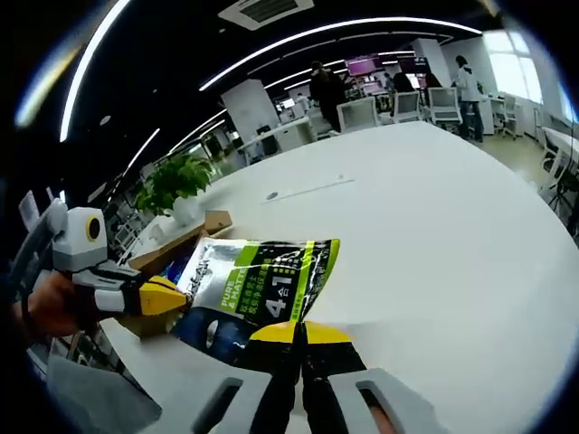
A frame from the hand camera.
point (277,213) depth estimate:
18.5 in
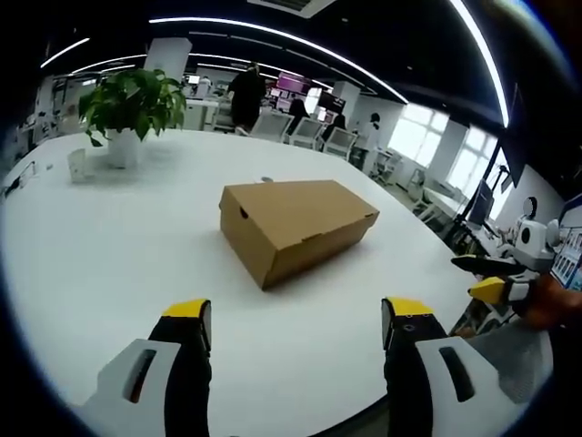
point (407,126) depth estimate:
182.8 in
